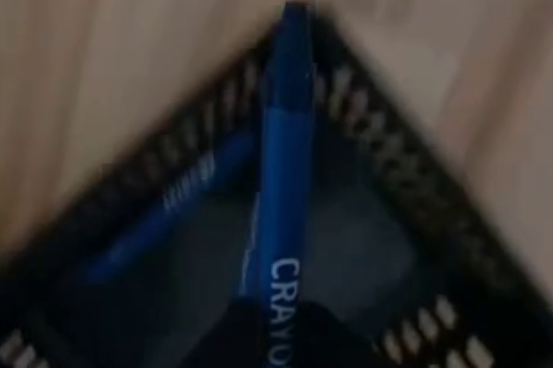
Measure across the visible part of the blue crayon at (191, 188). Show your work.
Physical span ~ 7.5 cm
Edges: (87, 282), (251, 135)
Span in the image = sqrt((251 - 87)**2 + (282 - 135)**2) = 220 px
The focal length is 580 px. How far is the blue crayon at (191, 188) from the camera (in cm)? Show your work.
Depth = focal length * physical span / span in the image = 580 * 7.5 / 220 = 19.8 cm
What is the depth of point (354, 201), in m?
0.19
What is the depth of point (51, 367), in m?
0.20
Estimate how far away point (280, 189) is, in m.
0.09
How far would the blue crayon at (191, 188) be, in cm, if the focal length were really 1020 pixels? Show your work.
Depth = focal length * physical span / span in the image = 1020 * 7.5 / 220 = 34.8 cm
